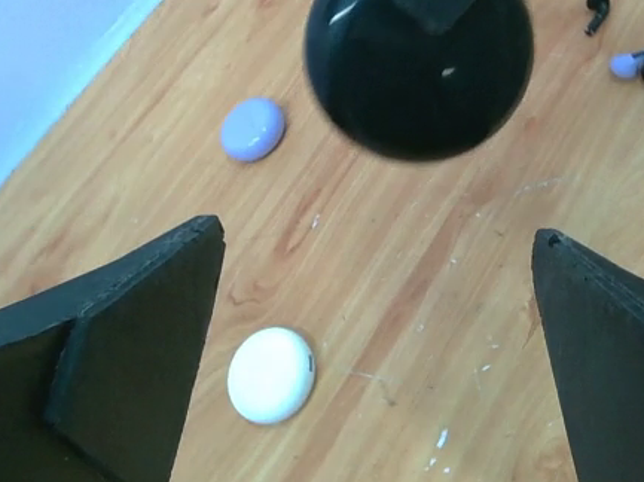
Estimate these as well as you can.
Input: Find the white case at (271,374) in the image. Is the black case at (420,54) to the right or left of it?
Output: Right
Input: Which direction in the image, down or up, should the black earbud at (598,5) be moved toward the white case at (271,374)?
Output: Down
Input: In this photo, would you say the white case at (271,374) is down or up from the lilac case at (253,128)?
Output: Down
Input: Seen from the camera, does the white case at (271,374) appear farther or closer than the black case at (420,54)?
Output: Farther
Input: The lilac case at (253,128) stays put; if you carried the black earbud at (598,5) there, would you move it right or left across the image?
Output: Left
